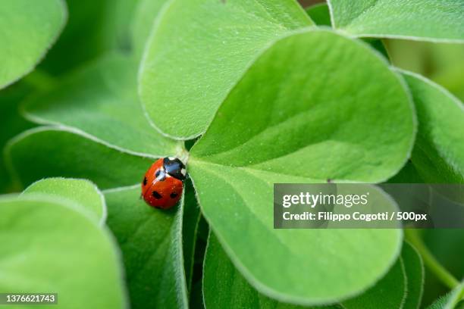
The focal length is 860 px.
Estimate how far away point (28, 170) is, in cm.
11.7
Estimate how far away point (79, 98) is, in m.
0.129
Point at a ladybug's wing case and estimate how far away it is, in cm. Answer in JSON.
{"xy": [161, 187], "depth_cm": 9.9}
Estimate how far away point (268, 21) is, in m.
0.100
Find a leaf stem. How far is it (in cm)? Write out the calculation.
Pixel: (431, 259)
Opposite edges: (406, 229), (454, 288)
Size in pixels = sqrt((454 - 406)^2 + (288 - 229)^2) = 76 px
True size ≈ 1.0 cm
Depth = focal length * true size / size in pixels = 860 * 1.0 / 76 = 11.3 cm
